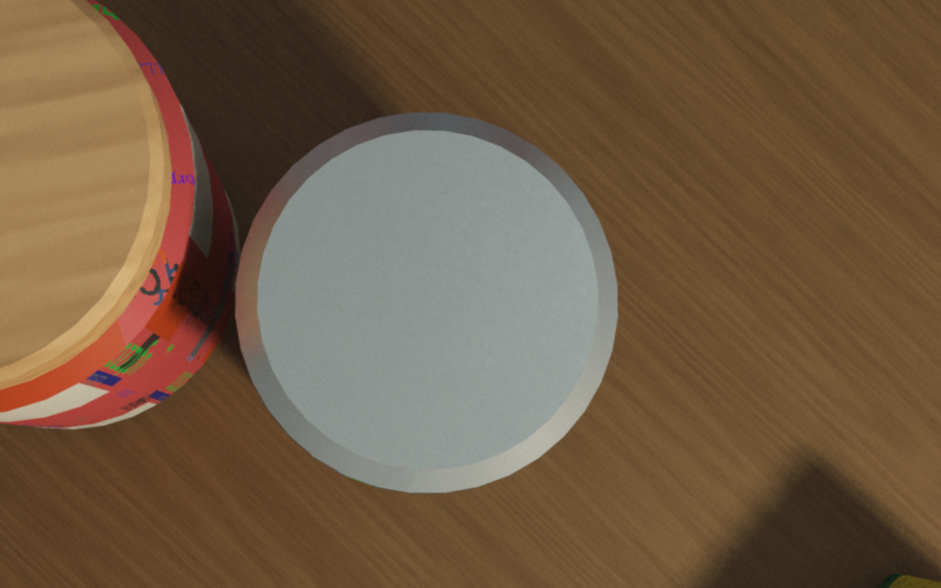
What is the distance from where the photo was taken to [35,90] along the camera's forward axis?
0.265m

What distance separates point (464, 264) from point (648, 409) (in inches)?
5.29

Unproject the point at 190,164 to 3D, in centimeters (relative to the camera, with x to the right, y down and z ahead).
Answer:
(-4.9, -2.3, 28.5)

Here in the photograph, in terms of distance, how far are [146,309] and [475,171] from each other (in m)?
0.062

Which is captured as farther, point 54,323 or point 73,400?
point 73,400

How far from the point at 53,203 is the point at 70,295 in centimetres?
1.5

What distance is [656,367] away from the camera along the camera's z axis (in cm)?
40.0

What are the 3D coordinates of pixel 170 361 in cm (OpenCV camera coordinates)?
(-6.3, 1.4, 33.9)

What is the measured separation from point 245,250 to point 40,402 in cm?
4.5

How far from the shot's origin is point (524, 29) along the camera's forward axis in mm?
407

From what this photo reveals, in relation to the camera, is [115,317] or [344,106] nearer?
[115,317]

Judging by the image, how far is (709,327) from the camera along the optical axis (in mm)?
402

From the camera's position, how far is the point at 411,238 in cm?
27.6

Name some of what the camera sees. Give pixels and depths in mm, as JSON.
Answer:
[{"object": "can", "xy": [426, 303], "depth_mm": 275}]

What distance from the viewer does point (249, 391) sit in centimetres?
39.3

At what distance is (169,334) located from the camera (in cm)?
31.2

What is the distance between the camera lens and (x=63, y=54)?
266 millimetres

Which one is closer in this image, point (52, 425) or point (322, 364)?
point (322, 364)
